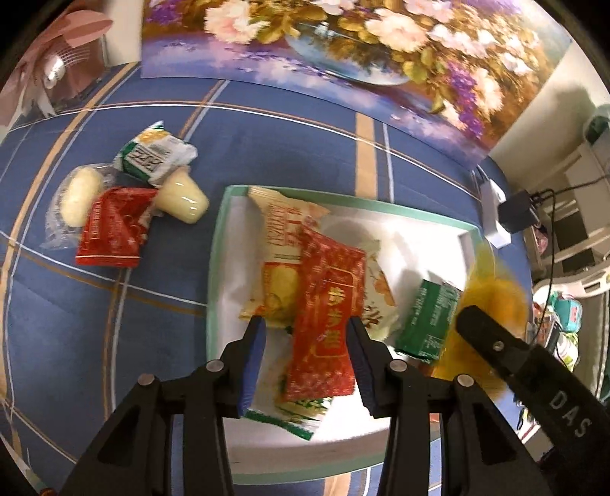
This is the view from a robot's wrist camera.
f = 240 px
**How far do you reckon the spot at pixel (168, 223) is from the red packet at (327, 305)? [cm] Answer in a sentence.**
Measured point to point, the spot at pixel (168, 223) and the red packet at (327, 305) are 15.0 cm apart.

**Quick one: depth of the tray at (215, 267)? [cm] Answer in a sentence.**
From the lens, the tray at (215, 267) is about 15.4 cm away.

**what is the distance from camera to the tabletop at (266, 133) minus the distance to the red packet at (327, 305)
[cm] Answer in a sentence.**
Seen from the camera, the tabletop at (266, 133) lies further off than the red packet at (327, 305) by about 7.9 cm.

**Compute the depth of the spot at pixel (218, 76) in camera coordinates. [cm] Answer in a sentence.**
The depth at the spot at pixel (218, 76) is 23.9 cm.

**Which of the spot at pixel (234, 451) and the spot at pixel (252, 113) is at the front, depth-wise? Answer in a sentence.**
Of the spot at pixel (234, 451) and the spot at pixel (252, 113), the lower depth value goes to the spot at pixel (234, 451).

